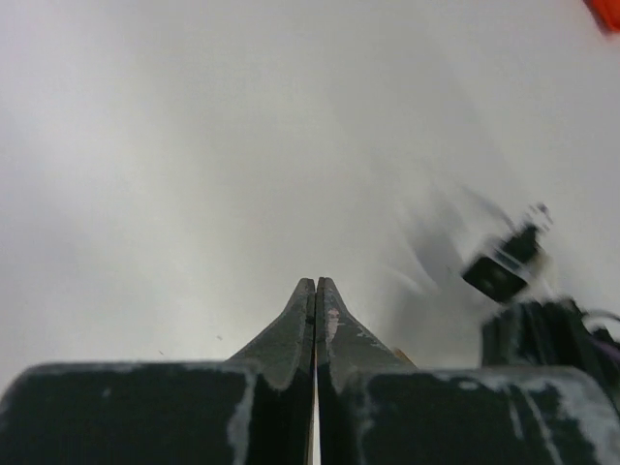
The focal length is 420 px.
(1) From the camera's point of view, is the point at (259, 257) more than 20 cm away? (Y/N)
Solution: Y.
